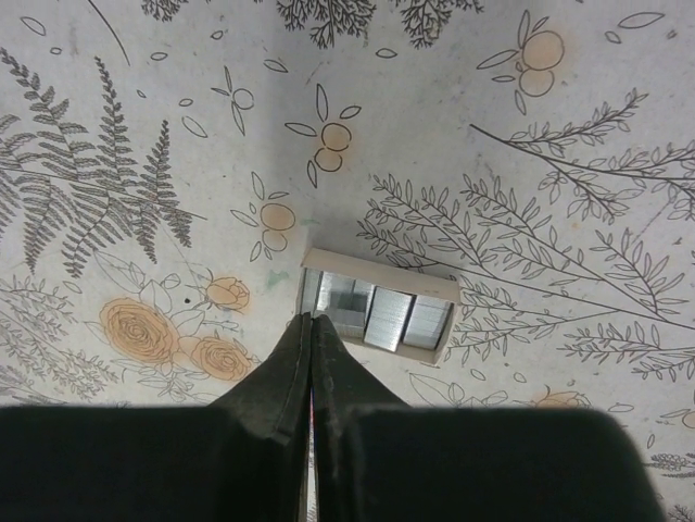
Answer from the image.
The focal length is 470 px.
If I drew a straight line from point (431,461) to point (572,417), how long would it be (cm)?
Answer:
1.1 cm
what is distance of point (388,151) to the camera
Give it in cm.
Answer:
14.8 cm
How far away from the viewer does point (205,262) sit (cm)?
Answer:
18.4 cm
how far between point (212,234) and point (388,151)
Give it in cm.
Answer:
7.4 cm
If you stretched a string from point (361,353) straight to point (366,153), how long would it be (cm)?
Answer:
8.6 cm
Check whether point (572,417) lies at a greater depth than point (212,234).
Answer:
No
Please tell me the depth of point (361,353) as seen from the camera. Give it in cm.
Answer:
19.6 cm
